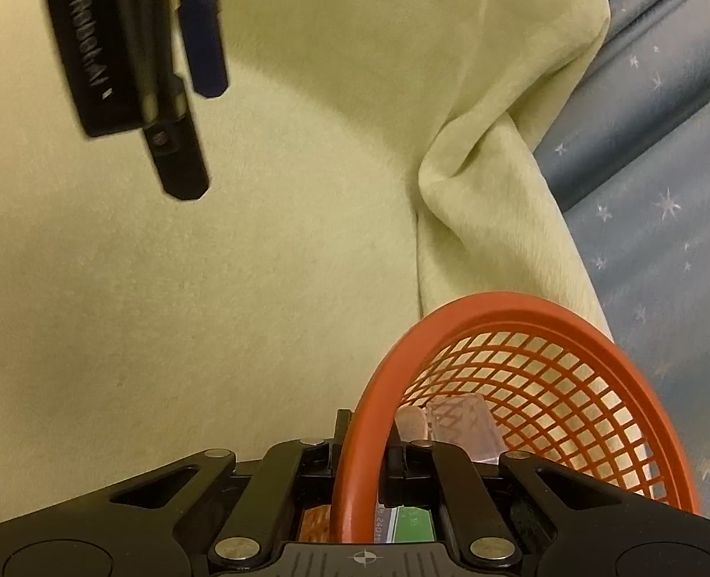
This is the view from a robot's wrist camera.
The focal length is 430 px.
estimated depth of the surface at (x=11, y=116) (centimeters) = 26.5
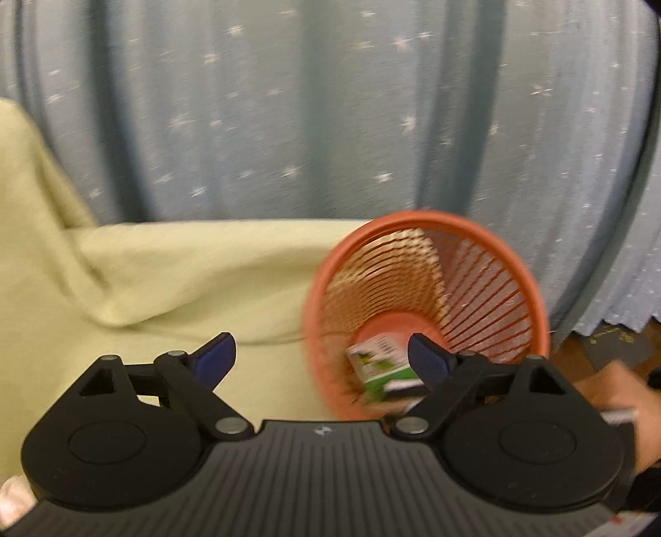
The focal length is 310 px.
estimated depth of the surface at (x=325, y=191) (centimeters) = 47.8
